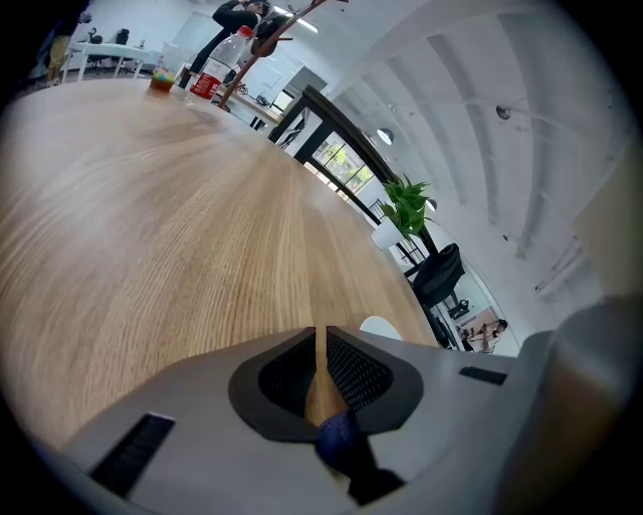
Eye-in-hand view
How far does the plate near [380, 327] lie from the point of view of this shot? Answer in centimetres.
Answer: 18.8 centimetres
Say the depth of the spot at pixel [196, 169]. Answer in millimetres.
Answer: 130 millimetres
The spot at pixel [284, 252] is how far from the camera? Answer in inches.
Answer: 6.3 inches
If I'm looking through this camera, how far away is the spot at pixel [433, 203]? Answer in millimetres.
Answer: 4513 millimetres
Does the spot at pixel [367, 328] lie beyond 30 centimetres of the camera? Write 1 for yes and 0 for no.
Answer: 0
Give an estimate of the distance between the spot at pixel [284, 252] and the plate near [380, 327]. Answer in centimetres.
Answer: 16.0 centimetres
